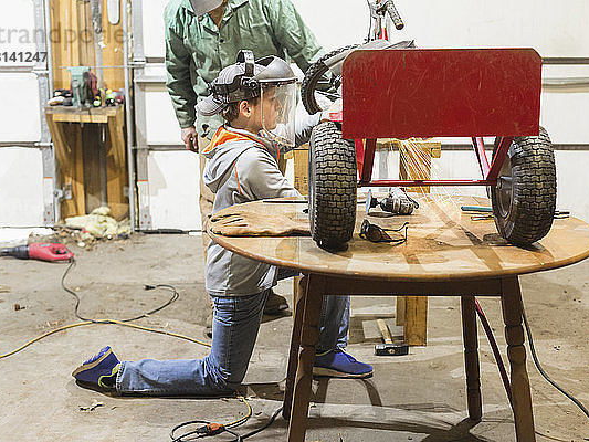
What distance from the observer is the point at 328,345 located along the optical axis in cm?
292

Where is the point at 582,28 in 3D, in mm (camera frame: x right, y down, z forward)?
(2203, -1473, 5566)

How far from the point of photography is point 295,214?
215 cm

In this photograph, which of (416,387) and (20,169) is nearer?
(416,387)

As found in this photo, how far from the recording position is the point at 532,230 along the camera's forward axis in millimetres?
1735

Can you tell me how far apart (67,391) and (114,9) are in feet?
12.0

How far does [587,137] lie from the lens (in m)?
5.71

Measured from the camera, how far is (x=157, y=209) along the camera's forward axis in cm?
581

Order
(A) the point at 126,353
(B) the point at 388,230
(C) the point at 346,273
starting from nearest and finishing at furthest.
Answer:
1. (C) the point at 346,273
2. (B) the point at 388,230
3. (A) the point at 126,353

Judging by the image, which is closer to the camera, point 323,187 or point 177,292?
point 323,187

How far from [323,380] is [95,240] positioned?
314 centimetres

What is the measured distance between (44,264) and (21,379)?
6.47 ft

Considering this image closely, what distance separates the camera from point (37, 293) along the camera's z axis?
4.20 metres

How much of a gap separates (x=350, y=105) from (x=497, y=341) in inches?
83.4

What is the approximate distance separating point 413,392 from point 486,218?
977 mm

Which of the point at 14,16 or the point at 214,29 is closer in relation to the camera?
the point at 214,29

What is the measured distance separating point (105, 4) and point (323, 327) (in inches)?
151

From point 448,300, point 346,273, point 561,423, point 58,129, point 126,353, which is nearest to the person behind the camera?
point 346,273

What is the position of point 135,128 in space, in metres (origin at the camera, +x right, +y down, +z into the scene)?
(-1.26, -0.73, 5.77)

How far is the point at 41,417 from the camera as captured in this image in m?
2.65

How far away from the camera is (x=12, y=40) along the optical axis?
570 cm

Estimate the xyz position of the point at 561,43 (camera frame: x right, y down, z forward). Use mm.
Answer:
(2048, -1358, 5582)

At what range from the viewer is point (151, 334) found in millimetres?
3526
